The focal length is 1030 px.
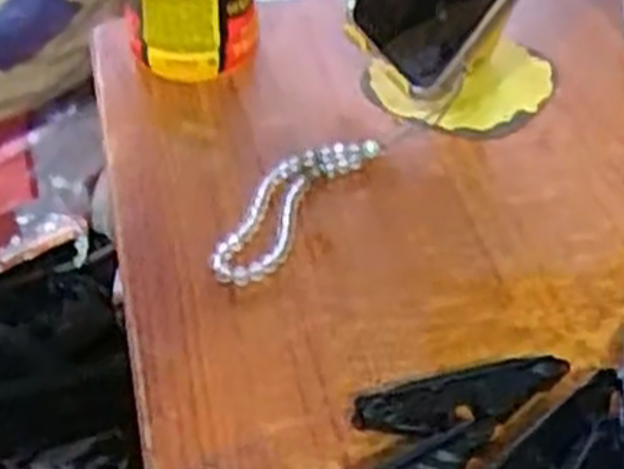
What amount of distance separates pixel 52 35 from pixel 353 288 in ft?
1.47

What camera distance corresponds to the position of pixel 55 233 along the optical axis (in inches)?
30.43

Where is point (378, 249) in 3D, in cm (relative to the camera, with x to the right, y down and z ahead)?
(2.9, 0.6, 45.3)

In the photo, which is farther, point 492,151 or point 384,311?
point 492,151

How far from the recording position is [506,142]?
503 mm

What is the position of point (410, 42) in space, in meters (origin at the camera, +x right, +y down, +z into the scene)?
(0.060, -0.117, 0.621)

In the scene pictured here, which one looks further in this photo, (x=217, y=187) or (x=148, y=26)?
(x=148, y=26)

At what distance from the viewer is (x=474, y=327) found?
416mm

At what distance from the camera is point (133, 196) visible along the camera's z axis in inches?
18.42

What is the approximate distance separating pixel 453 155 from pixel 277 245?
112 millimetres

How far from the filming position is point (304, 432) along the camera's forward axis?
38.0 cm

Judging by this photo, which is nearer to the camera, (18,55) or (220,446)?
(220,446)

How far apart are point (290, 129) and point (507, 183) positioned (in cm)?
11.4

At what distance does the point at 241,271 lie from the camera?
433 mm

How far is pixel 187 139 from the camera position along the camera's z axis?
509 millimetres

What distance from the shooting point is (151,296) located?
1.392 feet

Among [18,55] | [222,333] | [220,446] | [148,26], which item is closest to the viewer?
[220,446]

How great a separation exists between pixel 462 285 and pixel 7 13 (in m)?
0.46

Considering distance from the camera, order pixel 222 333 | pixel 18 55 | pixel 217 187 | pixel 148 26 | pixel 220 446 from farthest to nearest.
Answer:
pixel 18 55
pixel 148 26
pixel 217 187
pixel 222 333
pixel 220 446

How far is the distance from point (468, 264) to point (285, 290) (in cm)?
8.0

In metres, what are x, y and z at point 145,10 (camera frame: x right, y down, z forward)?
(-0.084, -0.113, 0.512)

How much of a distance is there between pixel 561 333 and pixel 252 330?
0.12 meters

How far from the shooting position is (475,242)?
17.79 inches
